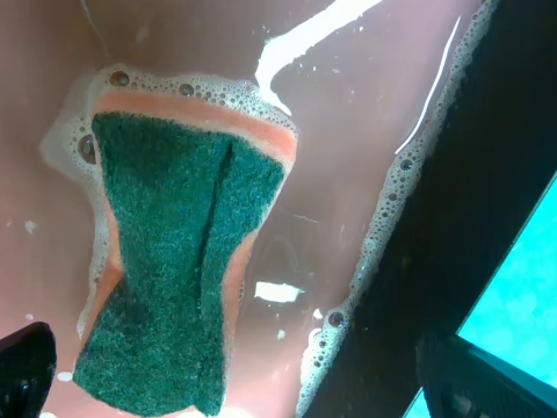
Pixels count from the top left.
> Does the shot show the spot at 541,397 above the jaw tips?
No.
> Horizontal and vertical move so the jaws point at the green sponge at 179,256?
1 cm left, 2 cm up.
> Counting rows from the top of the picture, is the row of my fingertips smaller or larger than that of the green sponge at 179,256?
Larger.
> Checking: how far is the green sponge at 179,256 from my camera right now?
~9 cm.
